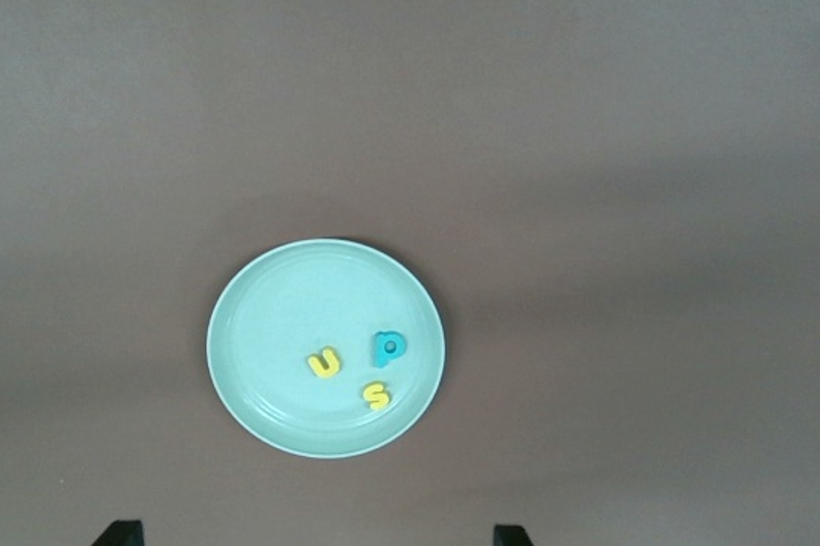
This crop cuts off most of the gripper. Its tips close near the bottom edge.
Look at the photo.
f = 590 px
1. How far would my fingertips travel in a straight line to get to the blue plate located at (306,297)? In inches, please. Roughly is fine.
14 in
